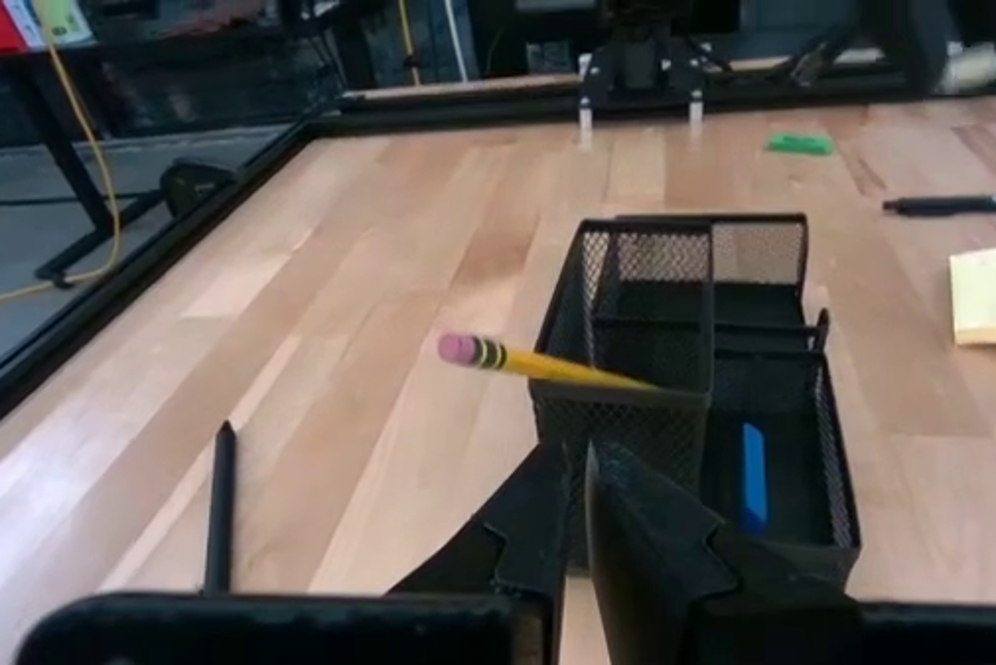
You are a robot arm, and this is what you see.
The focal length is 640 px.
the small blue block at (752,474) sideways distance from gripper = 3.2 inches to the right
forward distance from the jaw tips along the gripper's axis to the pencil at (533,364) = 2.6 inches
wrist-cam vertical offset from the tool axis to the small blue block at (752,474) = 2.8 inches down
